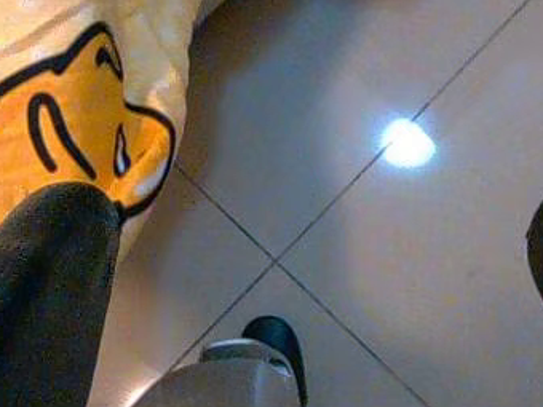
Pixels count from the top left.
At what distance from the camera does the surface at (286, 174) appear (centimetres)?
~72.5 centimetres.
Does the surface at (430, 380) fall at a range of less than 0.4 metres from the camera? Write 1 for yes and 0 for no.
0
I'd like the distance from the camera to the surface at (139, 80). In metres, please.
~0.356 metres.
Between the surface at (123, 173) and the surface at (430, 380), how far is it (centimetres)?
~44.9 centimetres.
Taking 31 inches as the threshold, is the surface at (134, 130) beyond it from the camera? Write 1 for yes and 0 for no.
0
